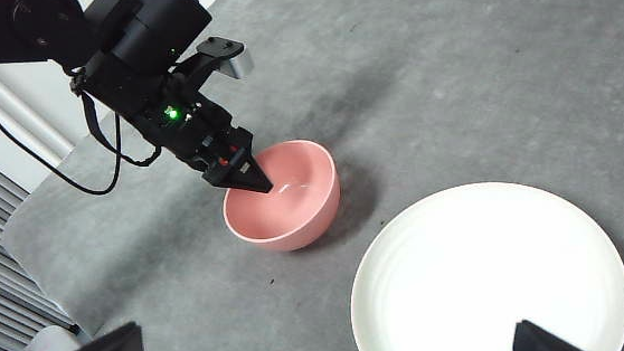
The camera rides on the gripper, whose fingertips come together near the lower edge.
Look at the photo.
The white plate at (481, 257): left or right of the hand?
Right
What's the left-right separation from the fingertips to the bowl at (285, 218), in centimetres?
4.4 cm left
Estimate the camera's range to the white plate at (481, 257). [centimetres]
42.0 cm
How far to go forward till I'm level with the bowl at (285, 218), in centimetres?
38.3 cm
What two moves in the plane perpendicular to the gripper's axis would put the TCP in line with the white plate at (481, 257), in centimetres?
12.8 cm right, 11.2 cm down
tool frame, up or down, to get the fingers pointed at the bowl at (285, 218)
Down
